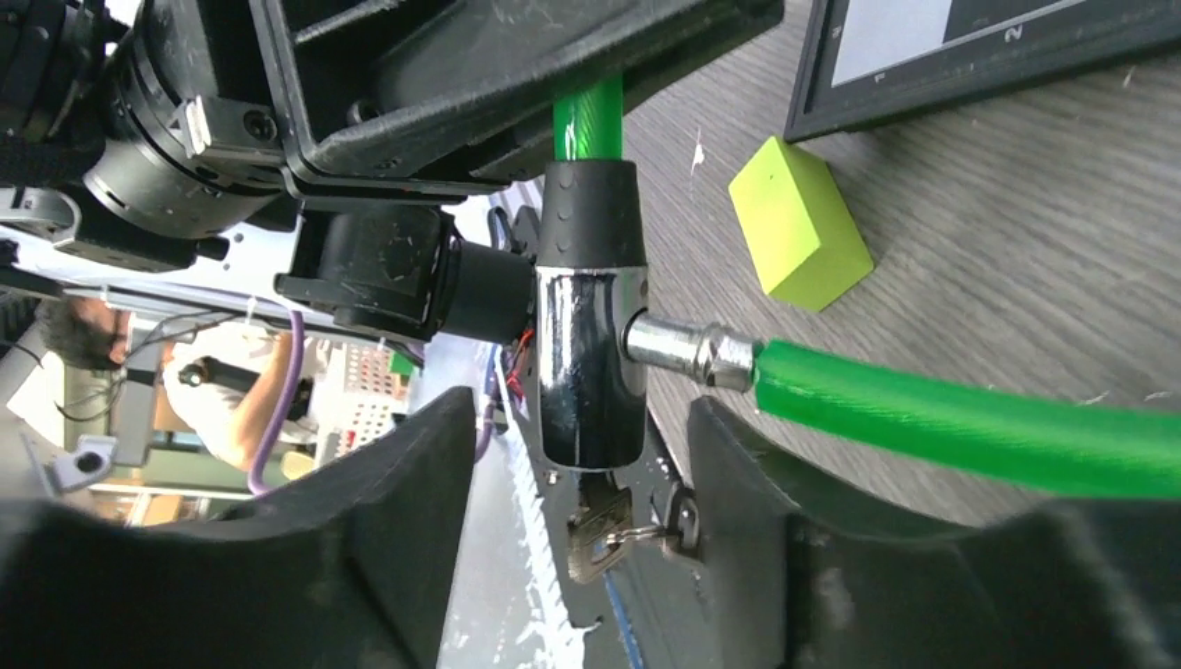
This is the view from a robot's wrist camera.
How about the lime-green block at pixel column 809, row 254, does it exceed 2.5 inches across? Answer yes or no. no
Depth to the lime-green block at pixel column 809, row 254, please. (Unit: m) 0.170 meters
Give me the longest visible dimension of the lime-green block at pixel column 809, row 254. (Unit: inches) 2.2 inches
